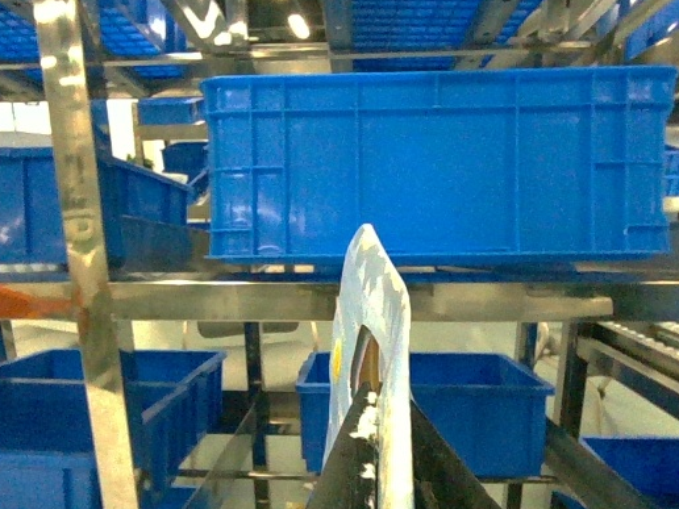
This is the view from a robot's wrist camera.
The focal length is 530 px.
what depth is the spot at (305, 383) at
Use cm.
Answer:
97.1 cm.
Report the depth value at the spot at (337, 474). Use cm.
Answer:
7.1 cm.
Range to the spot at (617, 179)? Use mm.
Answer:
461 mm.
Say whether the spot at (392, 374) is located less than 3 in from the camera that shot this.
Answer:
No.
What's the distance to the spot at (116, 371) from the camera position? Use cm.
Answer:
48.7 cm.
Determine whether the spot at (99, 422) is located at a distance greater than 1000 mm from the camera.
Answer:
No.
